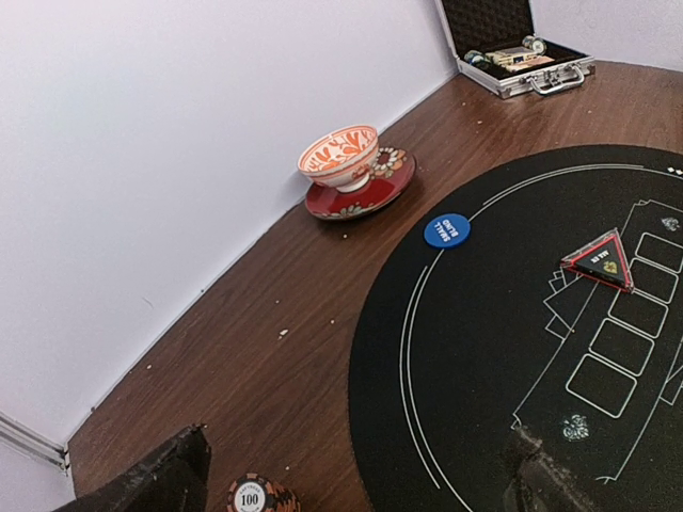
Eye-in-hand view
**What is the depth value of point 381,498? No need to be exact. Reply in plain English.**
From where the picture was taken, point 381,498 is about 211 mm away.

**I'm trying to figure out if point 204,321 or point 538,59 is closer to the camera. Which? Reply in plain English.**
In this photo, of point 204,321 and point 538,59, the one closer to the camera is point 204,321.

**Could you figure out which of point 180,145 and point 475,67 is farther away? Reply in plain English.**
Of point 180,145 and point 475,67, the camera is farther from point 475,67.

